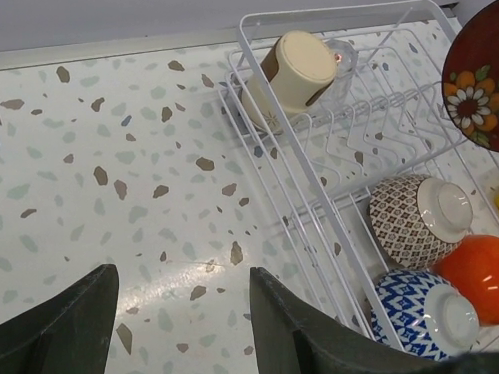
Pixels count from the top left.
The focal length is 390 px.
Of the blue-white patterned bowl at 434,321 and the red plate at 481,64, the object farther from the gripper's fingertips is the red plate.
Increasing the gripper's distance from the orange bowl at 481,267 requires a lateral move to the left.
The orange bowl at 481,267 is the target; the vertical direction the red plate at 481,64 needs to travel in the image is down.
